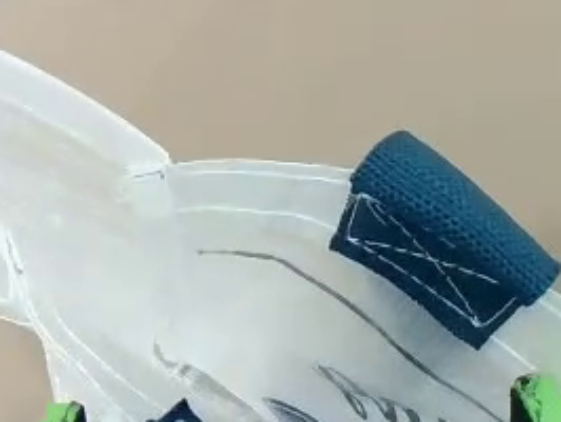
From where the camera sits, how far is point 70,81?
392 millimetres

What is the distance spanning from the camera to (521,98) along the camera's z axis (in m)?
0.410

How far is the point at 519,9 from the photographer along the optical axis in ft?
1.395

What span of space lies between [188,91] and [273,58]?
49 millimetres

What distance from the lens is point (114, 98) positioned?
0.392 metres

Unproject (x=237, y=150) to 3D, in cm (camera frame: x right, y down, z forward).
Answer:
(-2.2, -3.1, 38.9)

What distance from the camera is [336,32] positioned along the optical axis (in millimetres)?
411

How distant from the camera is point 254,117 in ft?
1.294

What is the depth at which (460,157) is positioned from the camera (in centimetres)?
39.7

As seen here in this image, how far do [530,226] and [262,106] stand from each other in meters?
0.156

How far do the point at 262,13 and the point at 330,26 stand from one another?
38 millimetres

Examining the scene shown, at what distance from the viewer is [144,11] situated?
0.406m

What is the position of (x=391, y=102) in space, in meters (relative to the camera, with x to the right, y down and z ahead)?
(0.059, -0.059, 0.403)

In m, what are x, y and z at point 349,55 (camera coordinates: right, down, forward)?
(0.037, -0.085, 0.408)

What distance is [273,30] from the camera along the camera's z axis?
409mm

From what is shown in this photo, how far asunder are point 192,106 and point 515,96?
178 millimetres
